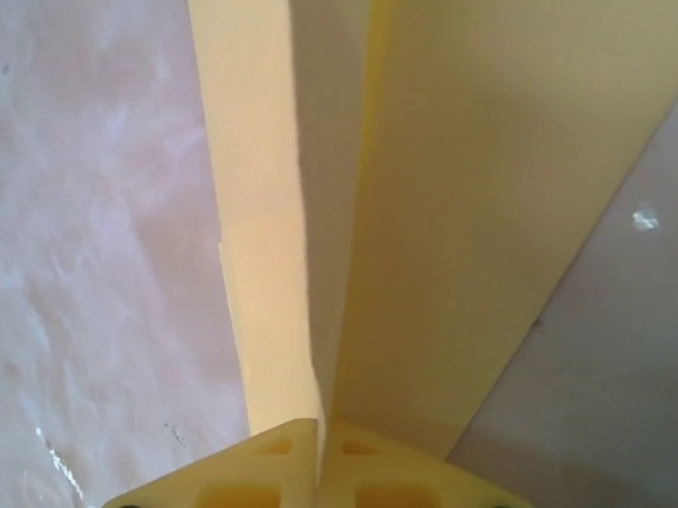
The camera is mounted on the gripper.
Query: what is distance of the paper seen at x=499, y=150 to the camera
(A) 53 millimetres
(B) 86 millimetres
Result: (B)
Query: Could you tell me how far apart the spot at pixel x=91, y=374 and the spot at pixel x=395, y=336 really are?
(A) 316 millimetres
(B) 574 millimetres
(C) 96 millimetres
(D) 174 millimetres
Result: (C)
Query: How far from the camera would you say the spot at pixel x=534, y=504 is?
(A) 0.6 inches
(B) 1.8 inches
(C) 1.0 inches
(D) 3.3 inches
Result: (D)
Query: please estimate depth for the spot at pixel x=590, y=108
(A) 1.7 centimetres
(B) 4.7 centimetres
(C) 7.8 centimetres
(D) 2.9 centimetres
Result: (C)
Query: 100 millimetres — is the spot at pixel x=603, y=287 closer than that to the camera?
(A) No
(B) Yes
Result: (B)
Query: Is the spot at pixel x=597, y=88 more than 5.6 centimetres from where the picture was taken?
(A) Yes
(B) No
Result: (A)
